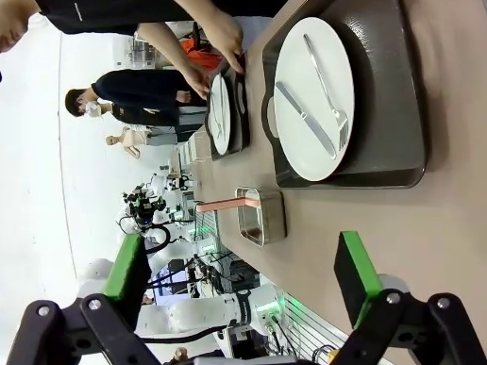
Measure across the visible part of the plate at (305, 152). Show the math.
Physical size ≈ 25.4 cm
Opposite edges: (314, 18), (314, 180)
Apparent size = 180 - 18 = 162 px
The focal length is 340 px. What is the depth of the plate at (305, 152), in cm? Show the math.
Distance = focal length × physical size / apparent size = 340 × 25.4 / 162 = 53.3 cm
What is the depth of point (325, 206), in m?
0.552
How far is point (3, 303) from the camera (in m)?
3.389
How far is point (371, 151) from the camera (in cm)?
42.6
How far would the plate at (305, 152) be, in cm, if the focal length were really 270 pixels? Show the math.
Distance = focal length × physical size / apparent size = 270 × 25.4 / 162 = 42.3 cm
